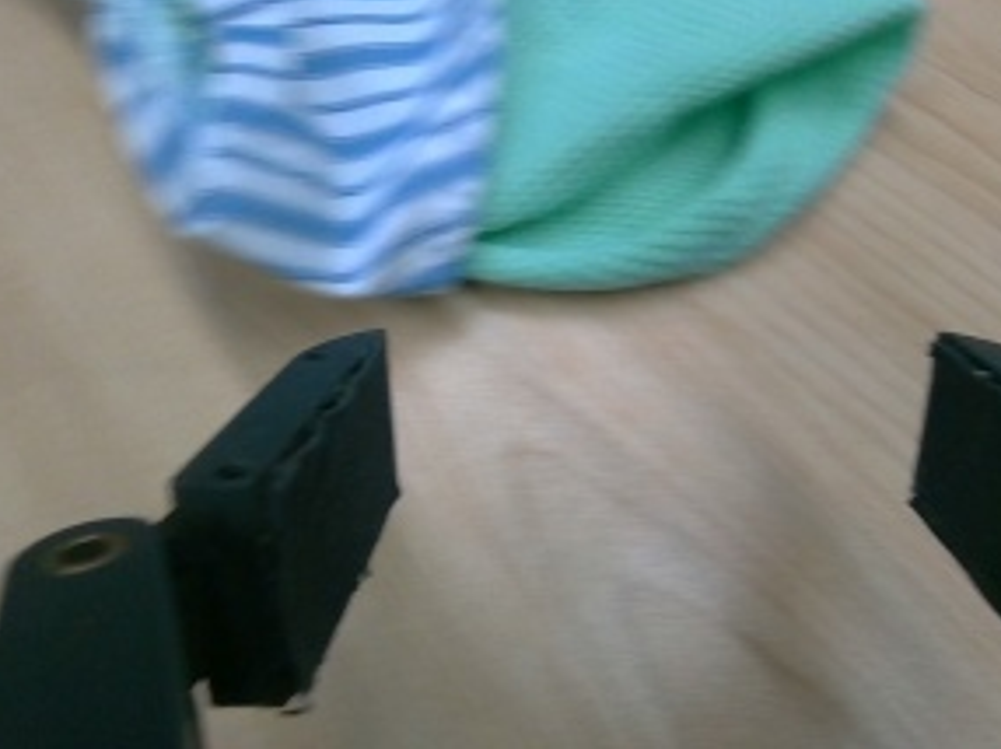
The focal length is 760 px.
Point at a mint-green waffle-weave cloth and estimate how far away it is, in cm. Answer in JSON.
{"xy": [712, 36], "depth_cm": 14.7}
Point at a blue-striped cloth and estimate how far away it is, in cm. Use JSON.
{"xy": [299, 29], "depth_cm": 13.5}
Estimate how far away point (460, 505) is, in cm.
12.0
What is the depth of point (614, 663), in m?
0.112
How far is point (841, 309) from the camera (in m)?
0.140
